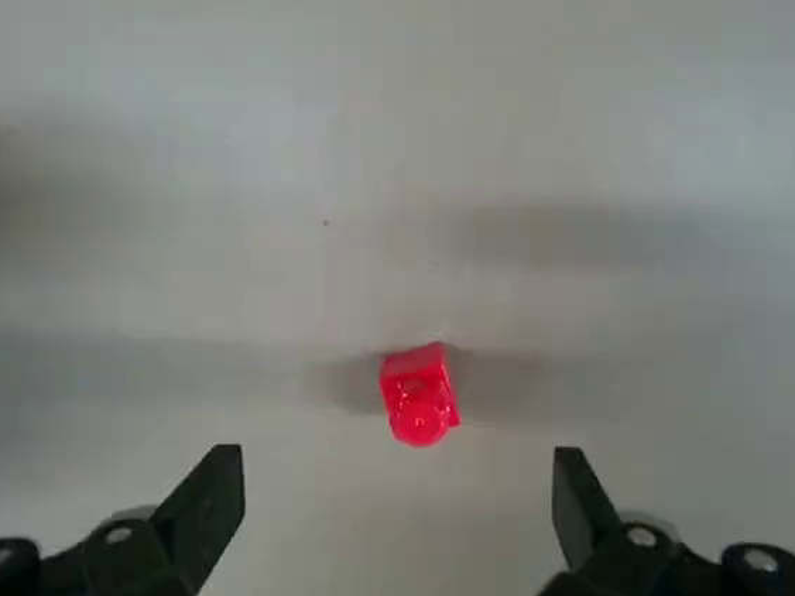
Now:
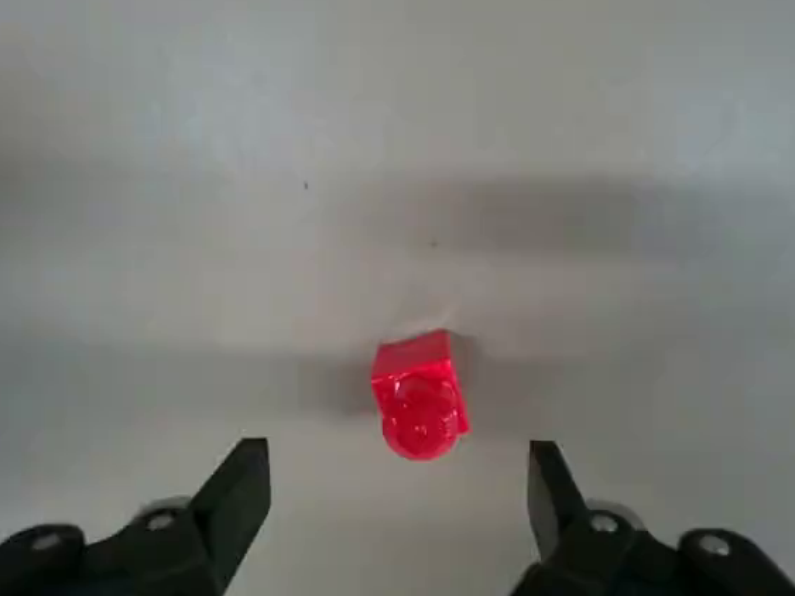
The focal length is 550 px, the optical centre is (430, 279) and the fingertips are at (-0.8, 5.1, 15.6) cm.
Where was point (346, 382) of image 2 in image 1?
[354, 380]
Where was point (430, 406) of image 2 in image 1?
[428, 401]
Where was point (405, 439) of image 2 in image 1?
[407, 429]
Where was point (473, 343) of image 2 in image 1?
[467, 351]
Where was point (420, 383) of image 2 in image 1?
[418, 383]
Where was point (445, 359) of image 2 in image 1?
[440, 365]
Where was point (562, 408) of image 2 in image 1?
[561, 403]
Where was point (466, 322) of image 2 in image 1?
[465, 330]
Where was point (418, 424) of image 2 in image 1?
[418, 416]
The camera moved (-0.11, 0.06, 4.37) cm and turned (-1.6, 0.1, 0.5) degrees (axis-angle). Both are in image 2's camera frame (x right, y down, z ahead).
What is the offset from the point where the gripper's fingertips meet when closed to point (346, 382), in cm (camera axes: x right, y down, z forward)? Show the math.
Same point in image 1: (354, 380)
Lens distortion: small, but the point shifts too little to triangulate reliably
Depth by eye ≈ 23.9 cm
Right of the camera = (x - centre x) · depth / focal length = (346 - 430) · 23.9 / 550 = -3.7 cm
Down from the camera = (y - centre y) · depth / focal length = (382 - 279) · 23.9 / 550 = 4.5 cm
Offset = (right, down, depth) - fingertips = (-3.7, 4.5, 23.9) - (-0.8, 5.1, 15.6) = (-2.9, -0.6, 8.3) cm
Is that point where the fingertips would close? no
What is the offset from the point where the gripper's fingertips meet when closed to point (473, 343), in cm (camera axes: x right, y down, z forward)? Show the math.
Same point in image 1: (467, 351)
Lens distortion: small
Corrected for the turn = (467, 351) rotated by (1.6, -0.1, -0.5) degrees = (466, 335)
Disparity in y = 335 - 343 = -8 px, too small to triangulate
Depth by eye ≈ 23.7 cm
Right of the camera = (x - centre x) · depth / focal length = (473 - 430) · 23.7 / 550 = 1.9 cm
Down from the camera = (y - centre y) · depth / focal length = (343 - 279) · 23.7 / 550 = 2.8 cm
Offset = (right, down, depth) - fingertips = (1.9, 2.8, 23.7) - (-0.8, 5.1, 15.6) = (2.7, -2.3, 8.1) cm
Is that point where the fingertips would close? no
